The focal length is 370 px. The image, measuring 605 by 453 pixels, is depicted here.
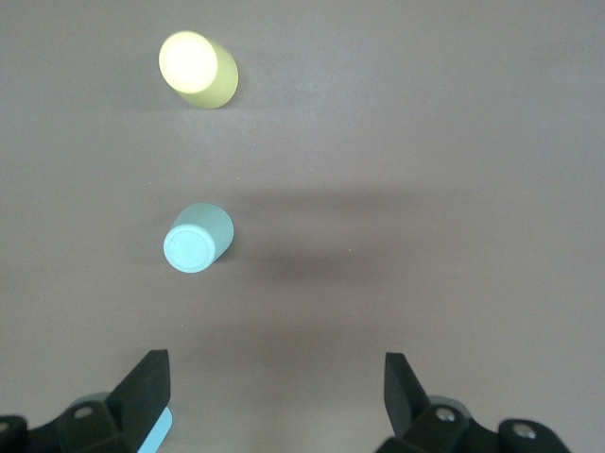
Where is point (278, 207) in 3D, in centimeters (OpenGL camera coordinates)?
(-3.4, 2.7, -47.4)

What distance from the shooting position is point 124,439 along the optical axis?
0.300ft

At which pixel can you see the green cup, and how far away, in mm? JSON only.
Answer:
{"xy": [197, 238], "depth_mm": 396}

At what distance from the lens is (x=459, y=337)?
52.5 cm

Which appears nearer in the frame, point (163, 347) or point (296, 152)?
point (296, 152)

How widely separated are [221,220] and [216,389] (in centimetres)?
26.4

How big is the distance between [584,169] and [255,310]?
473mm

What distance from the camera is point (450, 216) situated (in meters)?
0.482

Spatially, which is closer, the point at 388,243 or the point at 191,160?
the point at 191,160

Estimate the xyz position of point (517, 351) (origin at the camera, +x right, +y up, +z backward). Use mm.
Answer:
(312, -182, -532)

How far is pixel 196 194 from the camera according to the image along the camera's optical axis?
0.468 m

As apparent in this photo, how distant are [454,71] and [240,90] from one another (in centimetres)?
25.9

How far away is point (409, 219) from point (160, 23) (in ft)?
1.263

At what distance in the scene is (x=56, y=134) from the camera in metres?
0.444

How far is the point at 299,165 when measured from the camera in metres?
0.462

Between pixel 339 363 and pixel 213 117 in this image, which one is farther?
pixel 339 363

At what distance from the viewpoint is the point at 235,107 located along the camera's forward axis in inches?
17.45

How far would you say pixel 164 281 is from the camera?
0.494 meters
